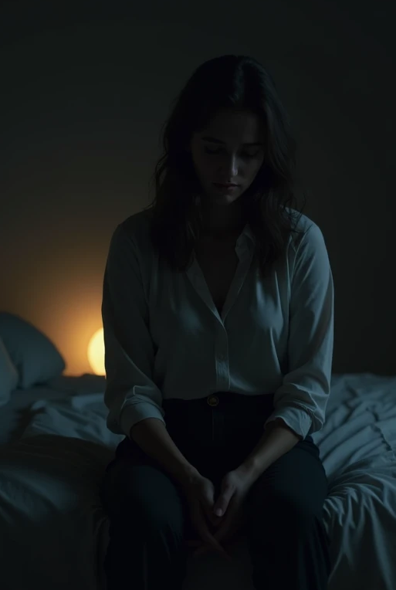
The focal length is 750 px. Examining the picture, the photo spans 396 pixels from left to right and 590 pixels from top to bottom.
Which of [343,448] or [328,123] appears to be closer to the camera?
[343,448]

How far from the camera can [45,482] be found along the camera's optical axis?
132 centimetres

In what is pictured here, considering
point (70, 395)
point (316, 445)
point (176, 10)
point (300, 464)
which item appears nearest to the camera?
point (300, 464)

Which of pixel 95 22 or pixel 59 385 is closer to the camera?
pixel 59 385

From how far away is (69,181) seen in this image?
3.38 m

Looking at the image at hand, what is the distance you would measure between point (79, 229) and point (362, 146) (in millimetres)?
1332

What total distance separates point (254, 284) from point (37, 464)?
53cm

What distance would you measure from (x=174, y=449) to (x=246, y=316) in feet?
0.98

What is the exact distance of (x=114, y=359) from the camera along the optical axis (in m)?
1.42

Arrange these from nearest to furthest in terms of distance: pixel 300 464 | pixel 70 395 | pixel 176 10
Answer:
pixel 300 464
pixel 70 395
pixel 176 10

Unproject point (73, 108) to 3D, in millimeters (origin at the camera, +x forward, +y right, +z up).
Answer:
(3355, -550, 825)

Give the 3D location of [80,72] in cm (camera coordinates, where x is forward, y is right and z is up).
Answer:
(335, -52, 98)

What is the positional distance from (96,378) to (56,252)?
2.65ft

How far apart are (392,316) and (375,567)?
233 cm

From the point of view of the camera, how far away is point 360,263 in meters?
3.41

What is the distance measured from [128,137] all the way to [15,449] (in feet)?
6.98

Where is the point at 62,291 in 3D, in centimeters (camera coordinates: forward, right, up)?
(341, -62, 2)

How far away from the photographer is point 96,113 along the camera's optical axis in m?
3.36

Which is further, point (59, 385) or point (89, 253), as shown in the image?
point (89, 253)

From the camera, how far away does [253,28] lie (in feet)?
11.0

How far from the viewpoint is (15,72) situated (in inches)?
132

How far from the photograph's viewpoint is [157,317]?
1442 millimetres

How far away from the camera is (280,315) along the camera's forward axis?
144cm
